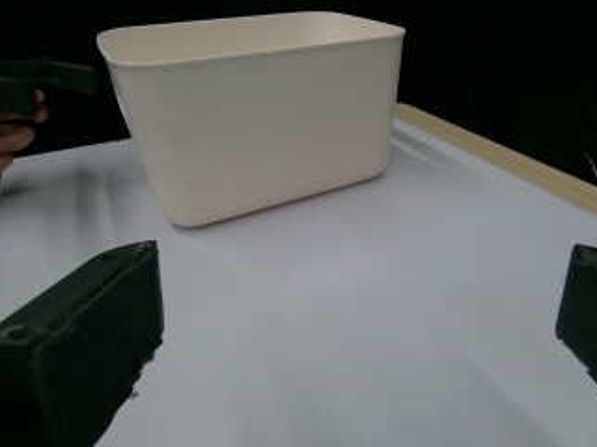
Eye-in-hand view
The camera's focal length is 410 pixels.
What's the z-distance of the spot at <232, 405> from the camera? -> 22.6cm
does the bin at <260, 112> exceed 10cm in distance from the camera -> Yes
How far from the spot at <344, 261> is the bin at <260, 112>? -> 14.0cm
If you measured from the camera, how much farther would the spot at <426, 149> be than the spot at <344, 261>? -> 17.0cm
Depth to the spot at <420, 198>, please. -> 40.4cm
